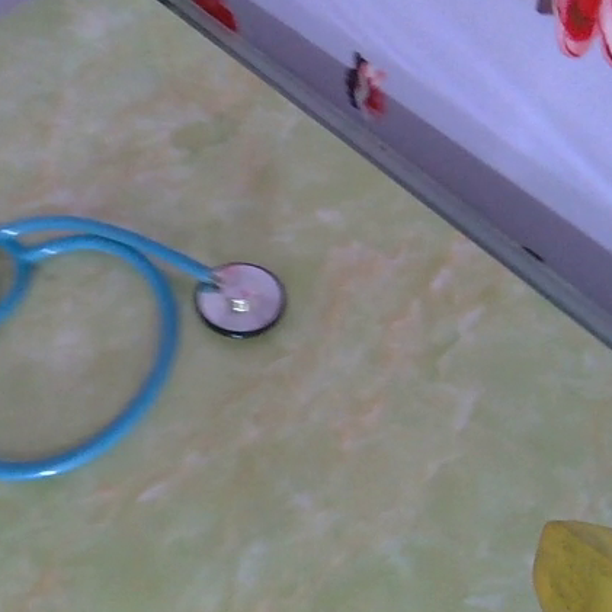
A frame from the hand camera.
Current distance from fingertips to the blue stethoscope at (239, 295)?
approx. 20.5 cm
